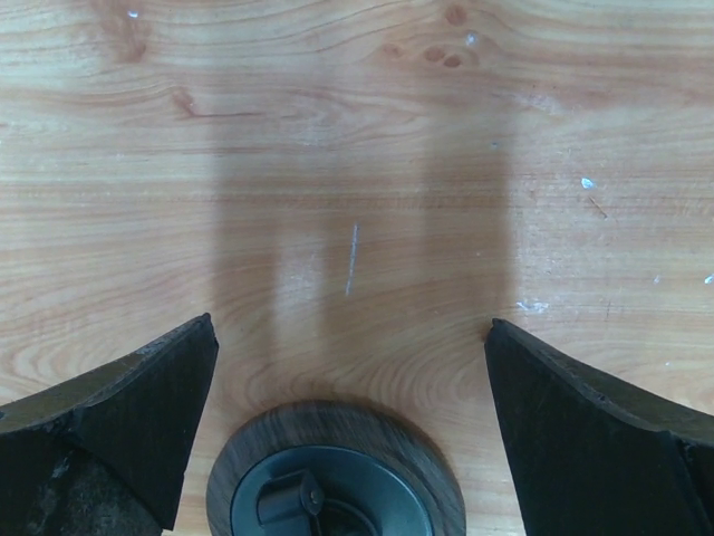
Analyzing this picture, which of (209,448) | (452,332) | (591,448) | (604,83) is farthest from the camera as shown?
(209,448)

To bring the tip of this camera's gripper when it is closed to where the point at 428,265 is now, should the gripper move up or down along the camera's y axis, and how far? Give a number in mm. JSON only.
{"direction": "up", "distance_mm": 20}

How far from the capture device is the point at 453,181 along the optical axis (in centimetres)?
13.9

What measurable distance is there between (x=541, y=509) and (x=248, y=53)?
137mm

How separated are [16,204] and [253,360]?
90 mm

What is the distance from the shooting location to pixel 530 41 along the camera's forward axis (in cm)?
12.6

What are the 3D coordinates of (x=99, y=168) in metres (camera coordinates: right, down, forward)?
(-0.078, -0.030, 0.146)

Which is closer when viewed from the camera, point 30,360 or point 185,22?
point 185,22

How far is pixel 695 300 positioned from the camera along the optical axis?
0.143 m

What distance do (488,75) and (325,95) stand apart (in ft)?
0.146

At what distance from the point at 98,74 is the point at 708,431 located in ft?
0.537

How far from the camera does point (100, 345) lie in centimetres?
16.4

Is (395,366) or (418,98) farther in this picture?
(395,366)

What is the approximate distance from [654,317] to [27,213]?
199mm

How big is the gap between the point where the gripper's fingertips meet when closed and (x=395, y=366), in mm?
22

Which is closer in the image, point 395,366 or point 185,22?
point 185,22

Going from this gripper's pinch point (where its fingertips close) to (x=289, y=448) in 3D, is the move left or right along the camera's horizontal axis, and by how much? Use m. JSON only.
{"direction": "left", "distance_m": 0.020}

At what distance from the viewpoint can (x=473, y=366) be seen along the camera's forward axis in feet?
0.510

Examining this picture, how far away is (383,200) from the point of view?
14.2 centimetres

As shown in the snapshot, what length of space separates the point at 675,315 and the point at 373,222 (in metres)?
0.096

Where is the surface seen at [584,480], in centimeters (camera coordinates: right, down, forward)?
(4.2, 4.0, 8.9)

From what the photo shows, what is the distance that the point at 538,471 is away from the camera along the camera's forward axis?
0.362 ft

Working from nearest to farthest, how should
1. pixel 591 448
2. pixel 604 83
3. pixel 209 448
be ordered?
pixel 591 448, pixel 604 83, pixel 209 448

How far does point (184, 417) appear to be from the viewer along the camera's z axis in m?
0.121

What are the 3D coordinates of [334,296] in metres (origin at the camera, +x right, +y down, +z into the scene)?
(-0.007, 0.009, 0.152)

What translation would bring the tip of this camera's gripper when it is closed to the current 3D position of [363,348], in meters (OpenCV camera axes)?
(0.004, 0.007, 0.008)

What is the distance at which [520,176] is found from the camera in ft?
0.449
